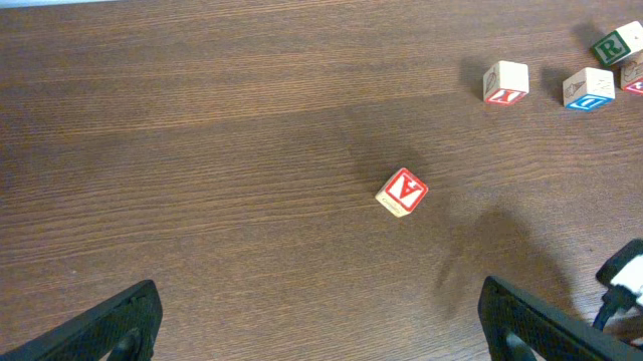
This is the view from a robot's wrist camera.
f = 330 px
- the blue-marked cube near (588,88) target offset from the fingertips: Right: 26.7 cm, up: 1.3 cm and forward: 26.2 cm
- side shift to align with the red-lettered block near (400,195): Right: 6.7 cm
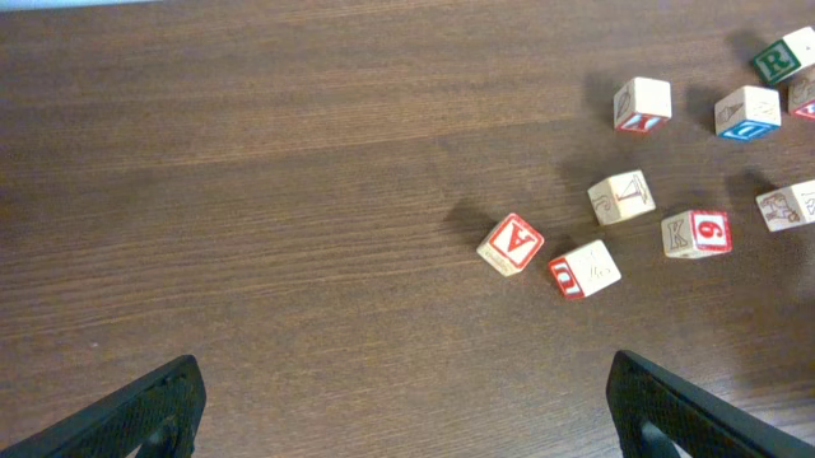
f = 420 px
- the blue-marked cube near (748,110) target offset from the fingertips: Right: 26.9 cm, up: 1.5 cm and forward: 26.3 cm
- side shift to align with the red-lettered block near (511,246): Right: 7.0 cm
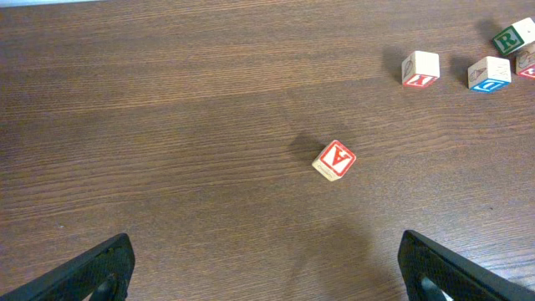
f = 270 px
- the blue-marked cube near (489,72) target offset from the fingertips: Right: 26.8 cm, up: 1.5 cm and forward: 26.4 cm
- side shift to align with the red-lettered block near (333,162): Right: 6.7 cm
